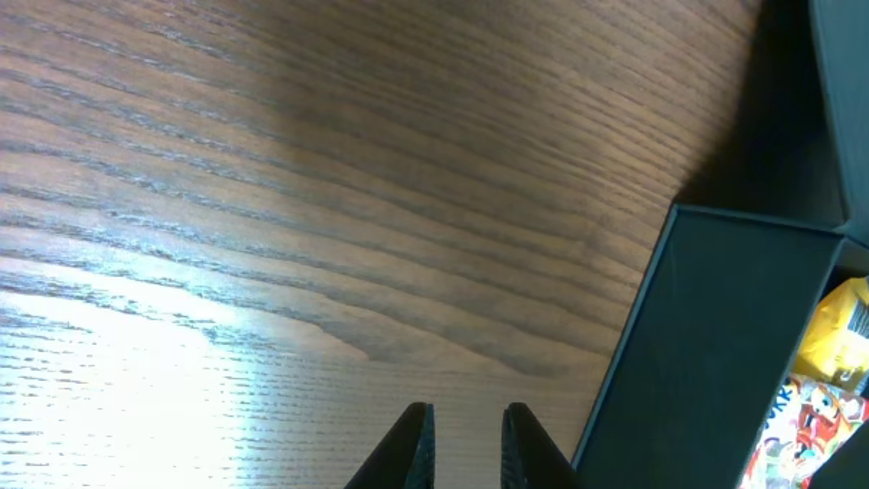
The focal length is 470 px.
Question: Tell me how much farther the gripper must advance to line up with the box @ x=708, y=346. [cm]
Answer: 10.1

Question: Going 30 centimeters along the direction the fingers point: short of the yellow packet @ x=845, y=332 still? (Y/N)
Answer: N

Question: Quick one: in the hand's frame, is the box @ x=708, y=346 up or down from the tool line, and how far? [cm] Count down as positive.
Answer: 5.5

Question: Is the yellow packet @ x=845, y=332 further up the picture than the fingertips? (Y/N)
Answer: Y

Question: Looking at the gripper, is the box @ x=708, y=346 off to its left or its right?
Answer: right

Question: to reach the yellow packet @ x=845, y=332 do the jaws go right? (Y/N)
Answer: Y

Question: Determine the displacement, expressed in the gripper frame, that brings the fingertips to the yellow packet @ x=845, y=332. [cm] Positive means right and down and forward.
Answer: 20.6, 7.3, 13.8

